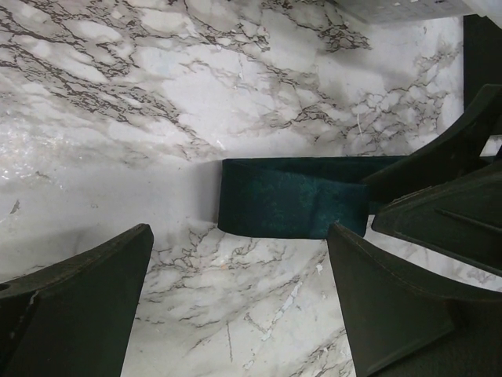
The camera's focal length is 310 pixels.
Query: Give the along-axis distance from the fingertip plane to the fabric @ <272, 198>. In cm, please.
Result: Something like 3.1 cm.
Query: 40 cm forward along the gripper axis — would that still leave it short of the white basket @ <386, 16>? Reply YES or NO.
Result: NO
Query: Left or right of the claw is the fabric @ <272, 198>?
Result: Pretty sure it's right.
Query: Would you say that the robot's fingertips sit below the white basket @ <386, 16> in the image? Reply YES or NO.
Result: YES.
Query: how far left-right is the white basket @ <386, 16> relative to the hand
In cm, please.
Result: Maybe 11.7 cm right.
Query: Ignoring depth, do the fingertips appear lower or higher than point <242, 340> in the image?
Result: In the image, the fingertips appear higher than point <242, 340>.
